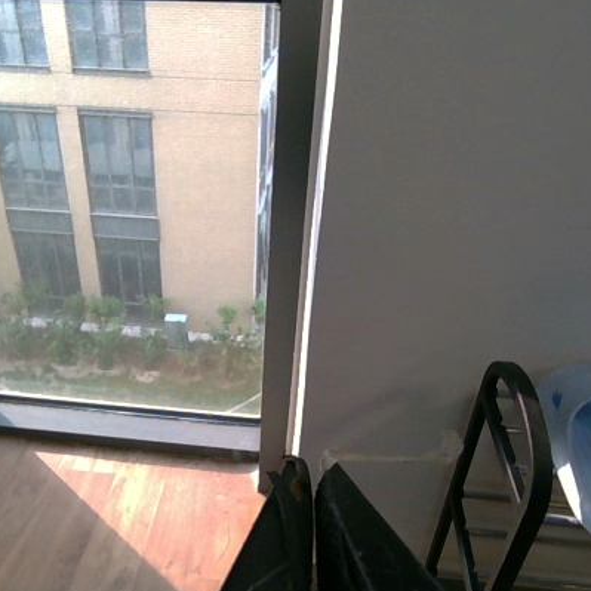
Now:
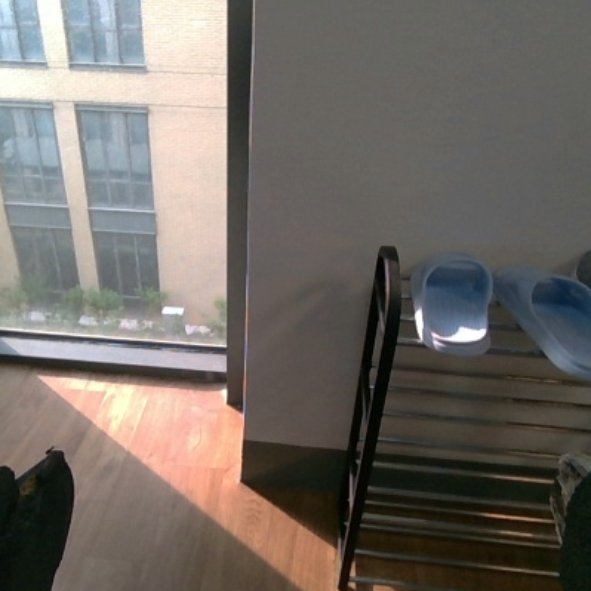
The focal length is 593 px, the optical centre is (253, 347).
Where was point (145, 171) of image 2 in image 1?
[149, 176]
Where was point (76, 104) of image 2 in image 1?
[79, 109]
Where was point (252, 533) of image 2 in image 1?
hidden
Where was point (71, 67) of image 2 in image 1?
[74, 71]
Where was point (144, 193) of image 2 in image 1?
[147, 199]
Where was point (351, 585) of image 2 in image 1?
out of view
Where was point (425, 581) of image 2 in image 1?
out of view
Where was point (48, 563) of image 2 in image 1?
on the gripper
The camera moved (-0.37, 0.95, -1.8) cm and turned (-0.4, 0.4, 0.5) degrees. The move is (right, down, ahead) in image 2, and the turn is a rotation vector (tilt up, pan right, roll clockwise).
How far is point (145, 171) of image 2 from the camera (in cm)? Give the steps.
Match in image 1: (149, 176)
Lens distortion: small
With the camera's turn undone = (149, 176) rotated by (0.4, -0.4, -0.5) degrees = (143, 172)
Disparity in x = 143 − 145 = -2 px, too small to triangulate
Estimated depth ≈ 127.8 cm
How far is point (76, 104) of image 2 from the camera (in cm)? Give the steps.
Match in image 1: (79, 109)
Lens distortion: small
With the camera's turn undone = (79, 109) rotated by (0.4, -0.4, -0.5) degrees = (72, 105)
Disparity in x = 72 − 76 = -4 px, too small to triangulate
Estimated depth ≈ 121.7 cm
